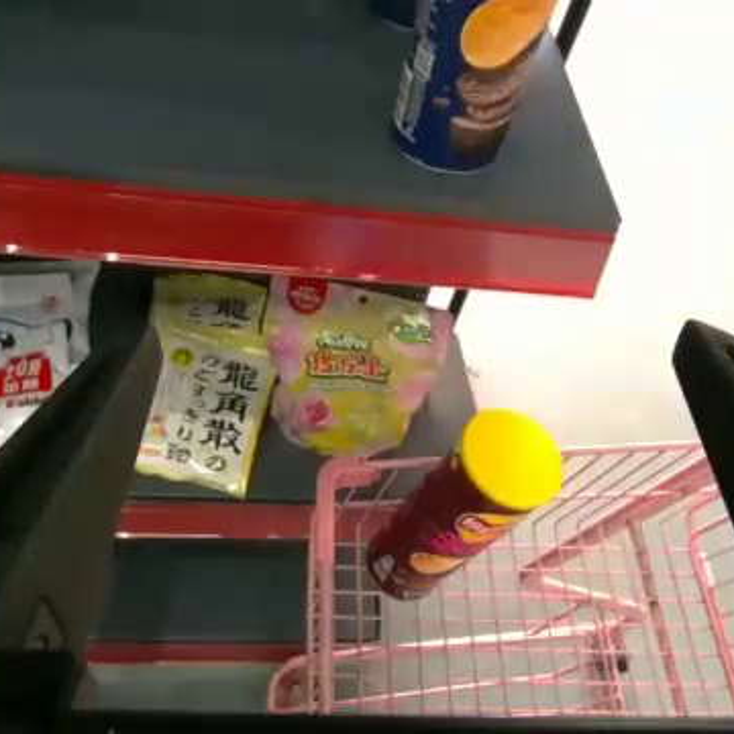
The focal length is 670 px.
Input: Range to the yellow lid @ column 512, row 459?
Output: 420 mm.
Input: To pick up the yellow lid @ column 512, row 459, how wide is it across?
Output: 67 mm.
